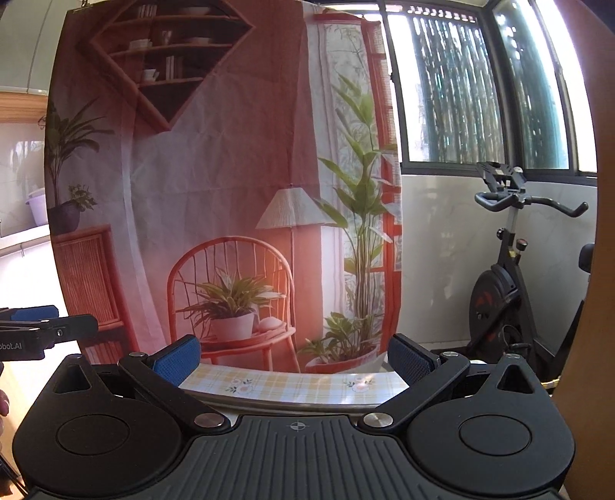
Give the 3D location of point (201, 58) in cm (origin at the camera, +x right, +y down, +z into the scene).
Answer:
(-28.0, -63.4, 65.9)

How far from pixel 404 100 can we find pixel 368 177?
861 mm

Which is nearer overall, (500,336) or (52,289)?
(500,336)

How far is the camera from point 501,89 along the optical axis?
3.851 feet

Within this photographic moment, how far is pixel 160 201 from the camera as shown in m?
0.726

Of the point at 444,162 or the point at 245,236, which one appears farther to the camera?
the point at 444,162

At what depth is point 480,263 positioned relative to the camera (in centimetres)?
139.6

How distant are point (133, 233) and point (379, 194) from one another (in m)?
0.851

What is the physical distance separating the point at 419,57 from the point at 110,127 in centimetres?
172.7

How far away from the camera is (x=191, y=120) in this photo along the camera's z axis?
70.6 cm

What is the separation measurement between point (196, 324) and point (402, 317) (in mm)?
1151

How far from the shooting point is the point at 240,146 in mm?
782

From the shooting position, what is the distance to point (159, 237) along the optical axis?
0.747 meters

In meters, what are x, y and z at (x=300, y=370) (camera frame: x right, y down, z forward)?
(0.021, 0.386, 1.051)

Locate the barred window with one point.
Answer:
(454,92)

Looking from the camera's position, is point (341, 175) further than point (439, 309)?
No

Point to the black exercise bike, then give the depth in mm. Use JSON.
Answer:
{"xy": [500, 296], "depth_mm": 1042}

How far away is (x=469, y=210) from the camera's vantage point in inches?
52.91

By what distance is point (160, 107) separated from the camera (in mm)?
659
